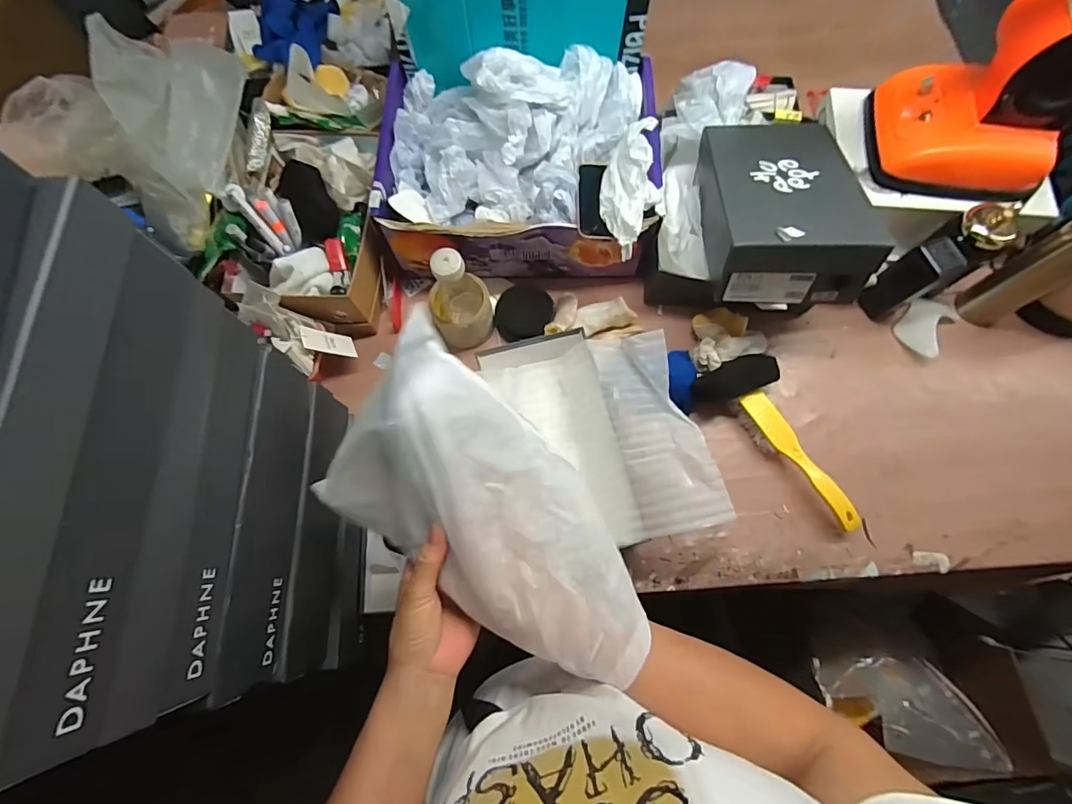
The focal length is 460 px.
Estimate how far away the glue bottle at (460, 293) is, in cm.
65.1
